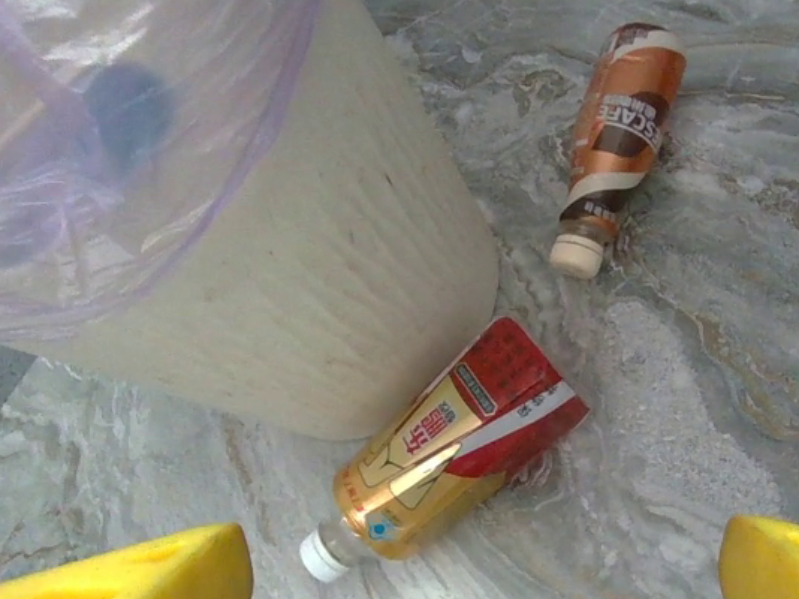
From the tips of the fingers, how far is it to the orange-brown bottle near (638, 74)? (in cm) about 34.8 cm
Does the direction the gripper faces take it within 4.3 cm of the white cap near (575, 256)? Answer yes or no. no
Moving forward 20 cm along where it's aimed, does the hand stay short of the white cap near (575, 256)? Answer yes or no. yes
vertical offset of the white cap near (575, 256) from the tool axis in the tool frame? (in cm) down 4.2 cm
